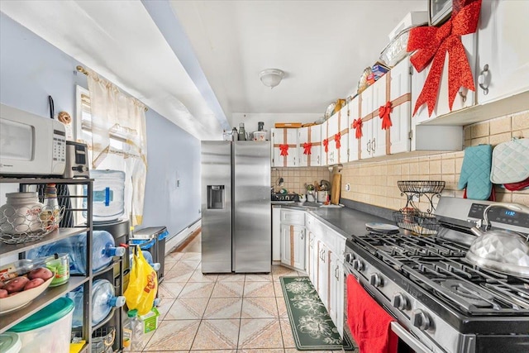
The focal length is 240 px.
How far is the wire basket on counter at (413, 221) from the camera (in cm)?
164.8
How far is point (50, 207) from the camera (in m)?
1.300
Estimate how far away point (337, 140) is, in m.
2.801
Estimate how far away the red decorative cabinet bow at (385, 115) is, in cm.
173.6
